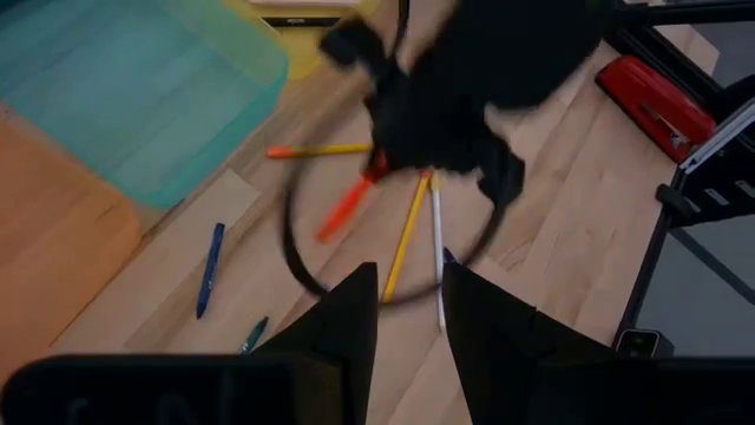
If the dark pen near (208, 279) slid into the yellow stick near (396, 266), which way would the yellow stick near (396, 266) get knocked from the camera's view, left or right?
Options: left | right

right

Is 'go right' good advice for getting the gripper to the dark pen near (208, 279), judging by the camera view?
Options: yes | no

no

